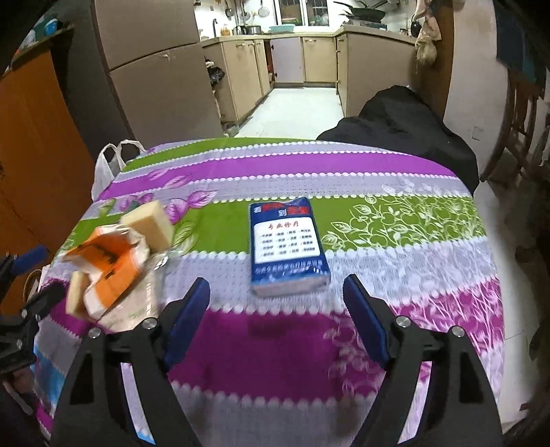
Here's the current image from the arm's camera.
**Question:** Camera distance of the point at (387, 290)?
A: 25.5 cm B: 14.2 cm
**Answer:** B

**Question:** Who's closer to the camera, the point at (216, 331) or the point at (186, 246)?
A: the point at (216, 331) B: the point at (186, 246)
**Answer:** A

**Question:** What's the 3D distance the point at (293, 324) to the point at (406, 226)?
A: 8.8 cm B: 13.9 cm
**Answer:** B

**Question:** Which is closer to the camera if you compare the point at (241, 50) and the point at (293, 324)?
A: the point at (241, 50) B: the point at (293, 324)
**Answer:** B

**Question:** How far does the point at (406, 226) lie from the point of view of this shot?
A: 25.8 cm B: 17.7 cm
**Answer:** B

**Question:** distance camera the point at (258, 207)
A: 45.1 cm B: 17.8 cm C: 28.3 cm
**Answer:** B

